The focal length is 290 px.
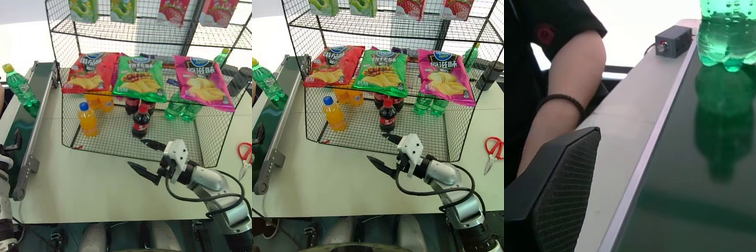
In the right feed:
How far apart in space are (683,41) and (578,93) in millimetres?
190

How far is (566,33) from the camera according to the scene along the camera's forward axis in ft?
1.762

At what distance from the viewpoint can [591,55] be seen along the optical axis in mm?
533

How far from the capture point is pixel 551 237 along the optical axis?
6.9 centimetres

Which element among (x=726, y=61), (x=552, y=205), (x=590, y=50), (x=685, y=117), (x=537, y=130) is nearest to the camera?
(x=552, y=205)

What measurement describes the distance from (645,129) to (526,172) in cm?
24.7

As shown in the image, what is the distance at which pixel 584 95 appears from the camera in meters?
0.480

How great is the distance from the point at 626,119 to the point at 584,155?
246 millimetres

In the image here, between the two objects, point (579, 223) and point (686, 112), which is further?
point (686, 112)

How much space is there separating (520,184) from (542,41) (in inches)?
20.35

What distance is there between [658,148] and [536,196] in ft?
0.402

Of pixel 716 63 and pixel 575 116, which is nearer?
pixel 716 63

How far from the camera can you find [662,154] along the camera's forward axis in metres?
0.178

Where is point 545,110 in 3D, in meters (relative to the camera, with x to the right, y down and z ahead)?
(-0.124, -0.024, 0.444)

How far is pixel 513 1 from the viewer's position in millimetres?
500

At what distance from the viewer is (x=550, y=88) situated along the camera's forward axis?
0.484 metres

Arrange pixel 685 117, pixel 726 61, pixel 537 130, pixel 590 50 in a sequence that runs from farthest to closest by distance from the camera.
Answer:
pixel 590 50 → pixel 537 130 → pixel 726 61 → pixel 685 117

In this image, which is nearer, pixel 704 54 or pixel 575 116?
pixel 704 54

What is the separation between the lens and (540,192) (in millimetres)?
66

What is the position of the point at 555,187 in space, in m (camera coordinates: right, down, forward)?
(-0.017, 0.014, 0.070)

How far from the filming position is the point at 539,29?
1.727 feet

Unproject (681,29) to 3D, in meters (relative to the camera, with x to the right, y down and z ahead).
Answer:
(0.086, -0.164, 0.471)
